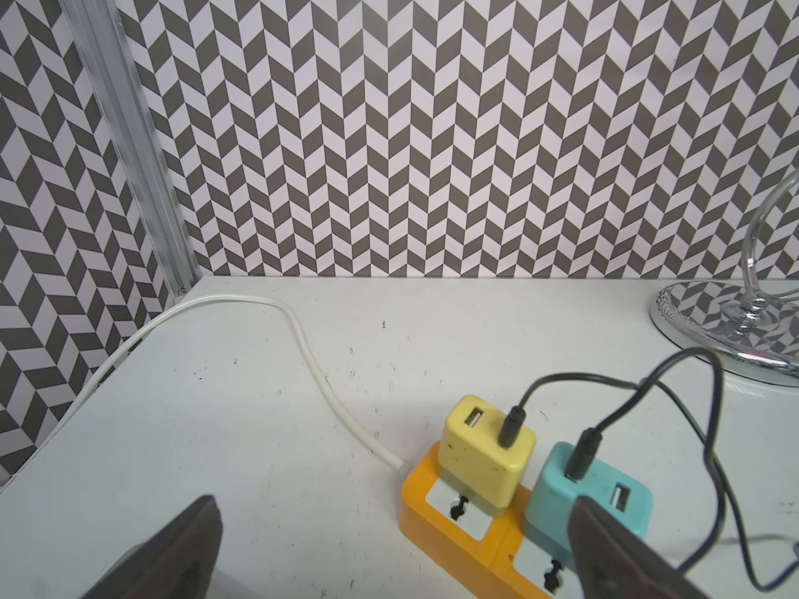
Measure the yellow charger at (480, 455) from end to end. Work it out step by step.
True size ≈ 4.6 cm
Edge pixels: (459, 491), (505, 416)
Apparent size = sqrt((505 - 459)^2 + (491 - 416)^2) = 88 px
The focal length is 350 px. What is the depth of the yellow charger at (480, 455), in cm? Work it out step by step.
Distance from the camera = focal length * true size / apparent size = 350 * 4.6 / 88 = 18.3 cm
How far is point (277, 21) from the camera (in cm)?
37.1
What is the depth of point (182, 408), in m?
0.29
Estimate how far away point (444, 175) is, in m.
0.45
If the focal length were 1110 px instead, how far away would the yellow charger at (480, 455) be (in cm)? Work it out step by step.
Distance from the camera = focal length * true size / apparent size = 1110 * 4.6 / 88 = 58.0 cm
